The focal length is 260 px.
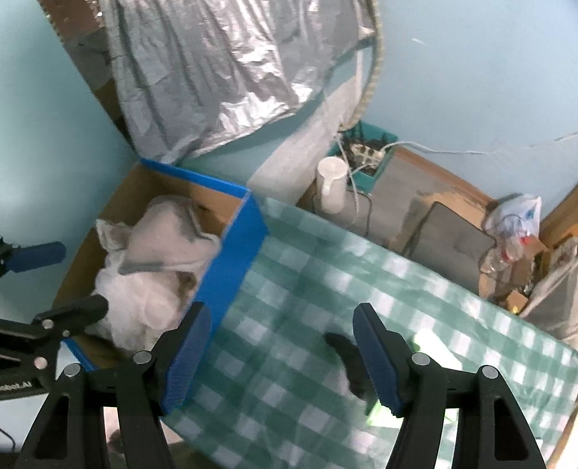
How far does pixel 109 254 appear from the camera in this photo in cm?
29.1

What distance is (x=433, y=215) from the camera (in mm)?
841

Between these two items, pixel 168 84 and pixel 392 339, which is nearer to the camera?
pixel 392 339

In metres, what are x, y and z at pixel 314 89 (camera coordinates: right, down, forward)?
(0.063, -0.344, 0.538)

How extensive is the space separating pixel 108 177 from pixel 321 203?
84.5 cm

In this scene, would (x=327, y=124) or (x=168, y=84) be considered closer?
(x=168, y=84)

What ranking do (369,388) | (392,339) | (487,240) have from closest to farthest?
(392,339), (369,388), (487,240)

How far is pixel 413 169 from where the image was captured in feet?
4.127

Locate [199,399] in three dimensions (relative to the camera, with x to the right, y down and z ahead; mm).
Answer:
(-123, 227, 286)

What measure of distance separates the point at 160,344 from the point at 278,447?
0.290 meters

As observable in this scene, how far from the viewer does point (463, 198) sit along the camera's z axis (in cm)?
115.0

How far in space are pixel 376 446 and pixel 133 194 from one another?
52.1cm

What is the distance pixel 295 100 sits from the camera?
0.516m

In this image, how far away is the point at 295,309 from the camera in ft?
1.096

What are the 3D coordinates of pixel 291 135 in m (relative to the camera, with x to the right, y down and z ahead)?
(0.012, -0.355, 0.873)

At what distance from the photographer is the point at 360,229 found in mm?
1144

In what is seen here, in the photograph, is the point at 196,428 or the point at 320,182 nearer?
the point at 196,428

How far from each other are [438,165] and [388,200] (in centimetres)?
36.6

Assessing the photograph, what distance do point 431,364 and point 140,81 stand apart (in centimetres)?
49.5

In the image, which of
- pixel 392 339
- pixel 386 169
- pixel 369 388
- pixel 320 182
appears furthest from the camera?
pixel 386 169

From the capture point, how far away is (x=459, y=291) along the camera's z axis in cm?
30.9

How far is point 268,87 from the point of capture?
479 millimetres

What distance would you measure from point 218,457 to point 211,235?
30.2cm
